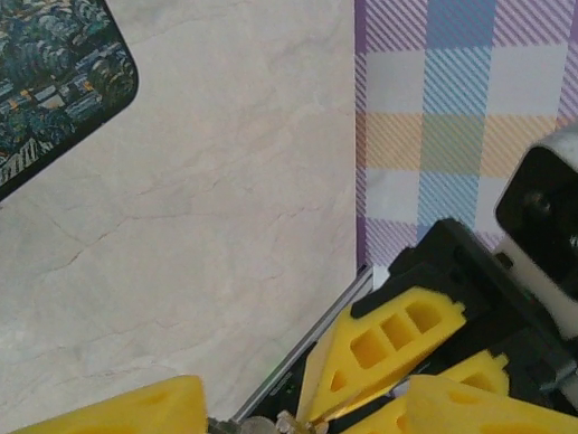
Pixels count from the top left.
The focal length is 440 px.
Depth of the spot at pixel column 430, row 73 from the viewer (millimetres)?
622 millimetres
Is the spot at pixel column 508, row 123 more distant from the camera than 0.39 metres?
yep
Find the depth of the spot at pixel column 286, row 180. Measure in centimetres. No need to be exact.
48 centimetres
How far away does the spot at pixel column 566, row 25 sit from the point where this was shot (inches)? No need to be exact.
21 inches
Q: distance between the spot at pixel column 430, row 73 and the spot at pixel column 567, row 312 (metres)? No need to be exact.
0.53 metres
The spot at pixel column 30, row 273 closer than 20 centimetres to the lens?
nope
